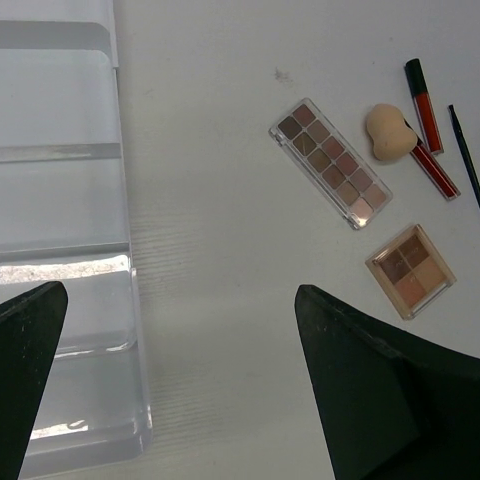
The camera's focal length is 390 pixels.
To drag the red lip tube toward the centre of the photo, which way should it be pulled, right or left?
[A] left [B] right
A
To centre the long neutral palette near [331, 162] in the photo, should the long neutral palette near [331, 162] be slid left or right, as seen from the camera?
[A] right [B] left
B
Which direction would be a mistaken instruction for sliding from the long neutral palette near [331, 162] over to the red lip tube in this image, left or right?
[A] right [B] left
B
Relative to the square brown-toned palette near [411, 270], is steering to the left a move toward or away from it?
[A] away from [B] toward
A
Rejecting the object shown lower in the frame, which of the red lip tube or the square brown-toned palette near [411, 270] would be chosen?
[A] the red lip tube [B] the square brown-toned palette
A
Nudging the red lip gloss sideways with fingers on its left side in the camera's view: toward the gripper or away from the gripper?
[A] away from the gripper [B] toward the gripper
A
